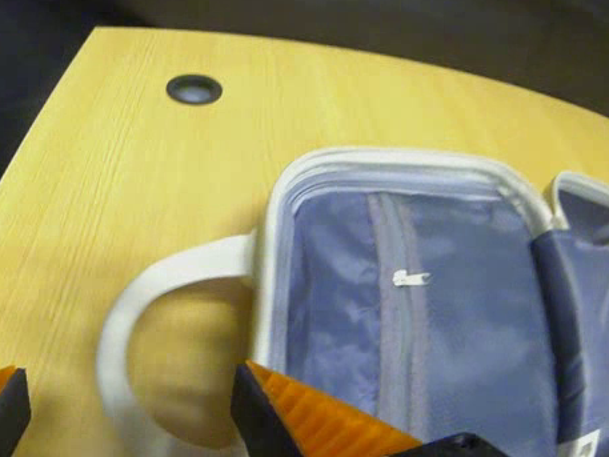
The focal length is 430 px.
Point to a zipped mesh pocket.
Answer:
(405, 313)

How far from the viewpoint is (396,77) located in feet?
1.460

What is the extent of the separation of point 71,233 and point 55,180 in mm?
51

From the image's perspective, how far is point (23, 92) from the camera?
1.370 feet

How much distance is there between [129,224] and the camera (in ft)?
0.759

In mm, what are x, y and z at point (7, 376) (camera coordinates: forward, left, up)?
(106, 92, -60)

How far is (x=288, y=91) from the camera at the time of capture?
0.368 m

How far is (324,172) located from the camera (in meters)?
0.246

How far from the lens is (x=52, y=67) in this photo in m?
0.411

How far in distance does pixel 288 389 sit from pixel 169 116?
25.5 cm

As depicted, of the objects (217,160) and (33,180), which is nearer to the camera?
(33,180)

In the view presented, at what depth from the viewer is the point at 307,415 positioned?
11.5 cm

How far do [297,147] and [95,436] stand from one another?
257 millimetres

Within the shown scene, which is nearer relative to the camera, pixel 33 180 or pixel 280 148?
pixel 33 180

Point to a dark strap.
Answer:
(559, 313)

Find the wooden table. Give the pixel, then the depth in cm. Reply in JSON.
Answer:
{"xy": [39, 247], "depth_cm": 20.4}

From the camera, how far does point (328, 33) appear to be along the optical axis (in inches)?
17.52

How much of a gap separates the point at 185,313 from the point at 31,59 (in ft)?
1.373

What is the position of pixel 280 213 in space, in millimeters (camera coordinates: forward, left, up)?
(220, 12, 9)

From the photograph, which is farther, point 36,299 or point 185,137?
point 185,137
